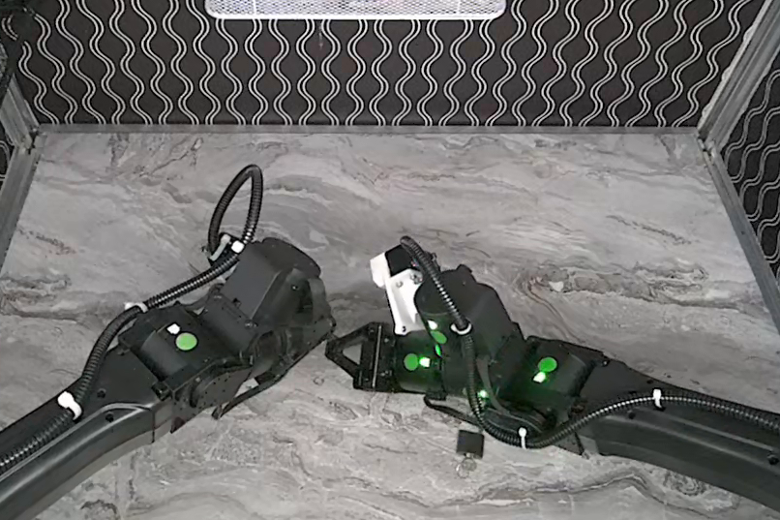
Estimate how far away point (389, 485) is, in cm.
86.1
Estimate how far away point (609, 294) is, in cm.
102.6
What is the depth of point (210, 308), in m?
0.588
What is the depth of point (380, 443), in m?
0.894
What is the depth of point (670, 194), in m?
1.149
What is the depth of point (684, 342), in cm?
97.6
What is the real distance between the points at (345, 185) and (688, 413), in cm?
69.5
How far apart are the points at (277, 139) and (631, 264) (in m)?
0.588
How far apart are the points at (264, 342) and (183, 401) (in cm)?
10.6
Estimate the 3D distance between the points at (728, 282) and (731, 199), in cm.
22.1
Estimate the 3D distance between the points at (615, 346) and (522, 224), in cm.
22.8
